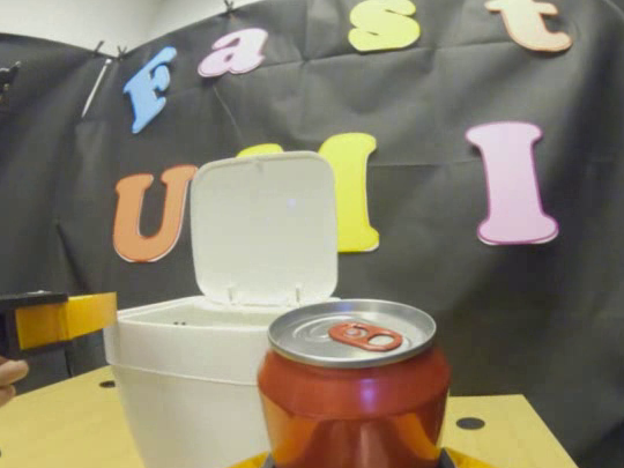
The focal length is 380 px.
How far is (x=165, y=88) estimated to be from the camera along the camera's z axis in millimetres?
1105

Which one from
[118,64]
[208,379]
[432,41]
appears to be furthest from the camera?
[118,64]

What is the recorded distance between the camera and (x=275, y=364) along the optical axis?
101mm

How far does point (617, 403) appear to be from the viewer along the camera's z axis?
528 mm

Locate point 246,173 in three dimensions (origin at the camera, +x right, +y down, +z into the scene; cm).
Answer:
(-8.4, -8.8, 46.3)

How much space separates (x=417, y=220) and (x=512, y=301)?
0.281 m

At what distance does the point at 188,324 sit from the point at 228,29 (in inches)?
45.06

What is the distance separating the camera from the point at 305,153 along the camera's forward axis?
1.448ft

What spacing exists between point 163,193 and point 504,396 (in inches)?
42.49

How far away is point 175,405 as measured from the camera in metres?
0.264

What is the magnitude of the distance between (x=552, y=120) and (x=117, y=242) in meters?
1.229

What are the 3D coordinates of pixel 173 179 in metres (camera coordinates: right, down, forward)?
(-0.401, -0.189, 1.015)

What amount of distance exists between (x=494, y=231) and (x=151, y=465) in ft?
2.386

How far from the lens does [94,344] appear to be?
104.3cm

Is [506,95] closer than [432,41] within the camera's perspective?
Yes

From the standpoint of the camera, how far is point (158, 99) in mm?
1104

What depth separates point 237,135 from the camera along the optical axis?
3.177ft

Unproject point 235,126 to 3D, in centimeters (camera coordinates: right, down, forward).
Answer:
(-21.8, -34.3, 97.7)

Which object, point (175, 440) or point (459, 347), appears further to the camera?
point (459, 347)

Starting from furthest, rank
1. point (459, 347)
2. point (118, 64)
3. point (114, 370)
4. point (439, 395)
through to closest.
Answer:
point (118, 64), point (459, 347), point (114, 370), point (439, 395)

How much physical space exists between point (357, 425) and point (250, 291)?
1.287ft

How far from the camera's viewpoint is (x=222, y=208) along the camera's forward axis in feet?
1.549
